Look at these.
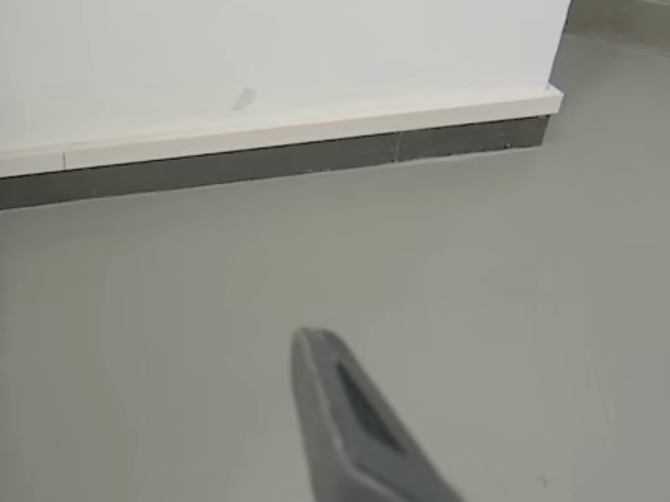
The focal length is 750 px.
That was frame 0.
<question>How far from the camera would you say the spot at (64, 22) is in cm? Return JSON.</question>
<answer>{"value_cm": 75.3}</answer>
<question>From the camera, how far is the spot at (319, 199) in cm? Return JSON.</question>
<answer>{"value_cm": 91.0}</answer>
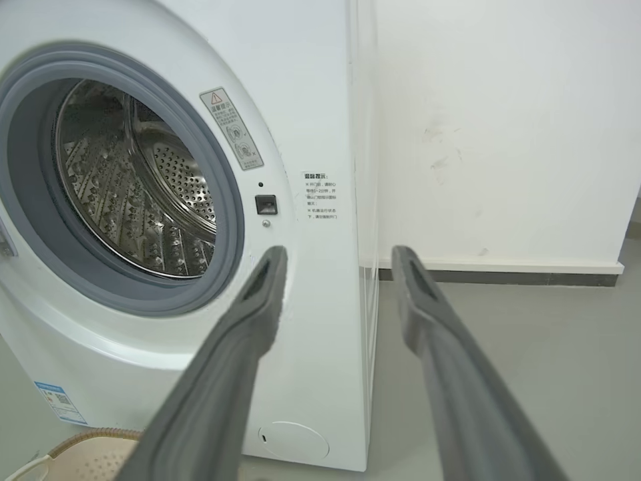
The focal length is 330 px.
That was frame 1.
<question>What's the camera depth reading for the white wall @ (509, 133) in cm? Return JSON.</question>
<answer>{"value_cm": 79.5}</answer>
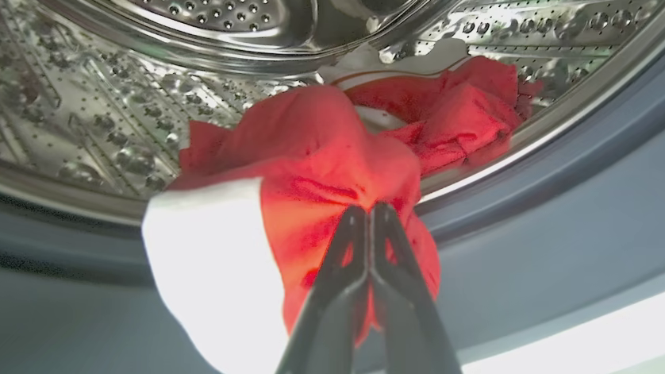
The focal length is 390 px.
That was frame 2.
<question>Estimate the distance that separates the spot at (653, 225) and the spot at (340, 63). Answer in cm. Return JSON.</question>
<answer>{"value_cm": 35.9}</answer>
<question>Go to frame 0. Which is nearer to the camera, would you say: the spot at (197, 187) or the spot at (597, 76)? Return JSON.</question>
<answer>{"value": "spot at (197, 187)"}</answer>
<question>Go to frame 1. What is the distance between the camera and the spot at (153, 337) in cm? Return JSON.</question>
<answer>{"value_cm": 50.6}</answer>
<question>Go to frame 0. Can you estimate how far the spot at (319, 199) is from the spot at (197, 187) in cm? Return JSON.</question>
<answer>{"value_cm": 14.5}</answer>
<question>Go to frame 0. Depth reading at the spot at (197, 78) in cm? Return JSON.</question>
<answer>{"value_cm": 83.4}</answer>
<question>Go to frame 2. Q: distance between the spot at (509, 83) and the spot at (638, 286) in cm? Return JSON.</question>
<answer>{"value_cm": 18.7}</answer>
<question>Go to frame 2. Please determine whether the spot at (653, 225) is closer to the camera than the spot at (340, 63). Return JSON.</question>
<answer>{"value": true}</answer>
